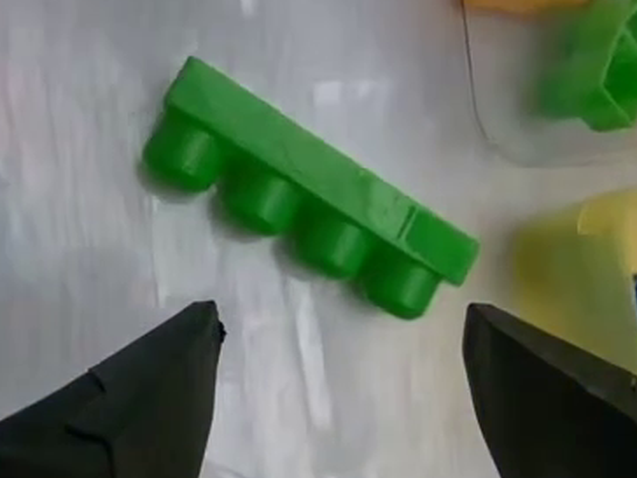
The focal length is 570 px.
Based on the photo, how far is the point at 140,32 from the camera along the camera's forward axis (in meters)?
0.21

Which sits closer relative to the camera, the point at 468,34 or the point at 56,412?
the point at 56,412

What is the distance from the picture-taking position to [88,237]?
0.20 meters

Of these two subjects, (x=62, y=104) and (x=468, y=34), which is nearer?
(x=62, y=104)

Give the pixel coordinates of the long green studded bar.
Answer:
(308, 189)

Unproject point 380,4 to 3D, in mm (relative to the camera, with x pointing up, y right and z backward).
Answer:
(103, 27, -249)

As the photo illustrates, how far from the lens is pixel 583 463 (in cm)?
7.6

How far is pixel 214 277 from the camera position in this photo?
21.5 centimetres

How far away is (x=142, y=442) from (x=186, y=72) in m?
0.14

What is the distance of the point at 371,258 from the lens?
0.707 feet

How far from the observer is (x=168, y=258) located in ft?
0.69

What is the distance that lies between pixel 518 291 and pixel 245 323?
12.8 cm

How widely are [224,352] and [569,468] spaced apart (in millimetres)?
153

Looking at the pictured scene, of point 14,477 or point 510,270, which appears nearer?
point 14,477

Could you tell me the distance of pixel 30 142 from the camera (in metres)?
0.19

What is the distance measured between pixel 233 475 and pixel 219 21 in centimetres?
17.5

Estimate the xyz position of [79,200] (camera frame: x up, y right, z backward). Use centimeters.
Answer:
(1.4, -8.6, -19.9)

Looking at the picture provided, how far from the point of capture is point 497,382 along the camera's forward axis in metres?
0.10
